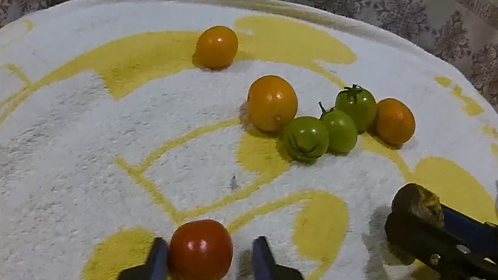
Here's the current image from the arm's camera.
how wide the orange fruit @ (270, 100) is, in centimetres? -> 3.4 cm
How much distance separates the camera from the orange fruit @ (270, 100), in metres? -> 0.172 m
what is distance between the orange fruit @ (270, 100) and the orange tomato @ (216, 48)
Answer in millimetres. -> 81 mm
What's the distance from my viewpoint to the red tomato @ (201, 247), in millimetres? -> 111 mm
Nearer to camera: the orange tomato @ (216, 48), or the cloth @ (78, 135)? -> the cloth
